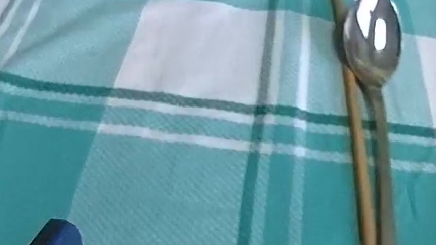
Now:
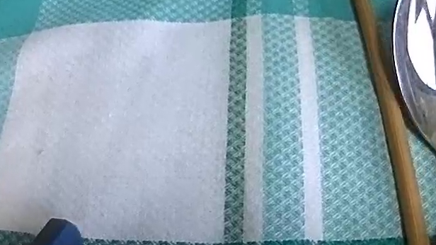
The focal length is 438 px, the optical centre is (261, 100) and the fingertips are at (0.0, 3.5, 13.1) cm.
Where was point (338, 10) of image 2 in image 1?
[325, 15]
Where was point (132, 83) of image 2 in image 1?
[210, 30]
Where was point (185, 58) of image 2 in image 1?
[241, 24]
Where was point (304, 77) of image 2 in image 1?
[304, 42]
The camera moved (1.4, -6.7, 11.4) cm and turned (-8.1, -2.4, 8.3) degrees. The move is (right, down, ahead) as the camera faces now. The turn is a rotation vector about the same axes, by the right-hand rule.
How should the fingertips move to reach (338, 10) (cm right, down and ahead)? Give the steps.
Match in image 1: (325, 15)
Lens distortion: small
Corrected for the turn = (325, 15) rotated by (8.1, 2.4, -8.3) degrees = (329, -62)
Parallax in y = -62 - 10 = -72 px
Pixels from centre = -62 - 100 = -162 px
Depth = (focal length × move down - pixels from centre × move ahead) / parallax = (438 × (-6.7) - (-162) × 11.4) / (-72) = (-2934.6 - (-1846.8)) / (-72) = -1087.8 / (-72) = 15.1 cm
Right of the camera = (x - centre x) × depth / focal length = (338 - 261) × 15.1 / 438 = 2.7 cm
Down from the camera = (y - centre y) × depth / focal length = (10 - 100) × 15.1 / 438 = -3.1 cm
Offset = (right, down, depth) - fingertips = (2.7, -3.1, 15.1) - (0.0, 3.5, 13.1) = (2.7, -6.6, 2.0) cm
If I closed now, would that point be between the fingertips? no
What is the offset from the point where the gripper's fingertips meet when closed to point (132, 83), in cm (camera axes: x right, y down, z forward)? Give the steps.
Match in image 1: (210, 30)
Lens distortion: small
Corrected for the turn = (210, 30) rotated by (8.1, 2.4, -8.3) degrees = (213, -28)
Parallax in y = -28 - 83 = -111 px
Pixels from centre = -28 - 100 = -128 px
Depth = (focal length × move down - pixels from centre × move ahead) / parallax = (438 × (-6.7) - (-128) × 11.4) / (-111) = (-2934.6 - (-1459.2)) / (-111) = -1475.4 / (-111) = 13.3 cm
Right of the camera = (x - centre x) × depth / focal length = (132 - 261) × 13.3 / 438 = -3.9 cm
Down from the camera = (y - centre y) × depth / focal length = (83 - 100) × 13.3 / 438 = -0.5 cm
Offset = (right, down, depth) - fingertips = (-3.9, -0.5, 13.3) - (0.0, 3.5, 13.1) = (-3.9, -4.0, 0.2) cm
If I closed now, would that point be between the fingertips? no
